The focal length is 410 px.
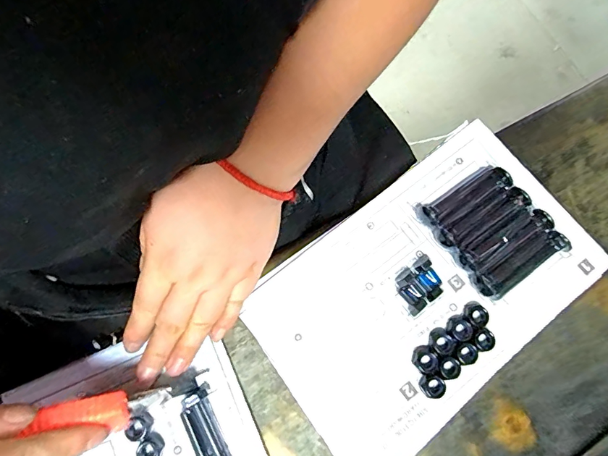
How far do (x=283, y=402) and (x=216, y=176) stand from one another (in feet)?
0.551

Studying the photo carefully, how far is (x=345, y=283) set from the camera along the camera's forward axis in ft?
1.001

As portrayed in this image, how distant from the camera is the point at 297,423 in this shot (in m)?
0.291

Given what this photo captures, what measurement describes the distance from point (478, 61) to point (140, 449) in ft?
4.411

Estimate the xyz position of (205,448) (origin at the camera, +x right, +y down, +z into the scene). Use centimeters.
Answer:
(-6.5, 14.6, 27.3)

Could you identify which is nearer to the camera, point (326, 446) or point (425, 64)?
point (326, 446)

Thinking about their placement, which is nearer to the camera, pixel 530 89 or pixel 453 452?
pixel 453 452

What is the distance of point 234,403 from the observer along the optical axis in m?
0.288

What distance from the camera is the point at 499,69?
4.118ft

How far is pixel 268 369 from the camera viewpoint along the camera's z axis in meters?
0.297

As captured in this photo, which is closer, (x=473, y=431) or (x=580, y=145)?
(x=473, y=431)

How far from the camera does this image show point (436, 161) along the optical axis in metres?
0.332

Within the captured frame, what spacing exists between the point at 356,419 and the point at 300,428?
40mm

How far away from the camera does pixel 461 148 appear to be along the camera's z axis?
13.05 inches

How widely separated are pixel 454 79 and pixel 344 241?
1.087 meters

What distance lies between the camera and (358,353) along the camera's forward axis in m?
0.292

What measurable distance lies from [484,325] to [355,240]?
0.109 meters

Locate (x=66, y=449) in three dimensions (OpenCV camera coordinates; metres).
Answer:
(-0.127, 0.119, 0.221)

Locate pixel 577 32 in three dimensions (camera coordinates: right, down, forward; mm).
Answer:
(882, -628, 1323)

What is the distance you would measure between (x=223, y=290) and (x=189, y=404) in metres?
0.080

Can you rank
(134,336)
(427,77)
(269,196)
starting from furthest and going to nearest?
(427,77), (134,336), (269,196)

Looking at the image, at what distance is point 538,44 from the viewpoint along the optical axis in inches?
52.04

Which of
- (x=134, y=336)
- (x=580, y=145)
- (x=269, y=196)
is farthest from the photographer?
(x=580, y=145)
